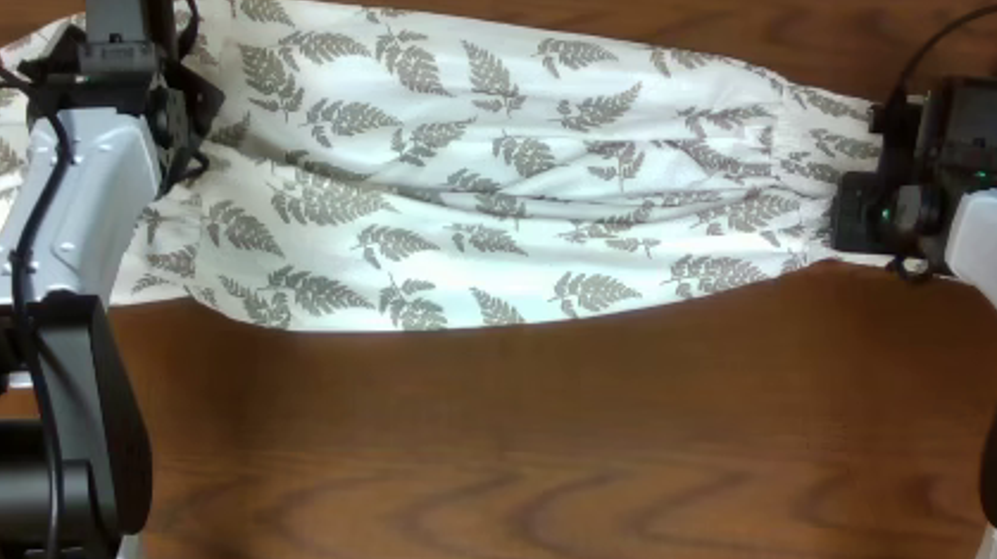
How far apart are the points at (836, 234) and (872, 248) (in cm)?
3.2
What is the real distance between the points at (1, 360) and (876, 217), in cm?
66.1
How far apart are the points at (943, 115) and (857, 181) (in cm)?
11.2
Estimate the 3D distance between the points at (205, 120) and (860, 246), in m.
0.537
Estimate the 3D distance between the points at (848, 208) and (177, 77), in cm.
54.7
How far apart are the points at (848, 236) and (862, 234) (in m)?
0.012
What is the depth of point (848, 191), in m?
0.891
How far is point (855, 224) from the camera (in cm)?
89.4
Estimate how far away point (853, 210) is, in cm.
89.3
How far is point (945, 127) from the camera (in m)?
0.784
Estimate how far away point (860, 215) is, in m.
0.893
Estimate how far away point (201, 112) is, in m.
0.840
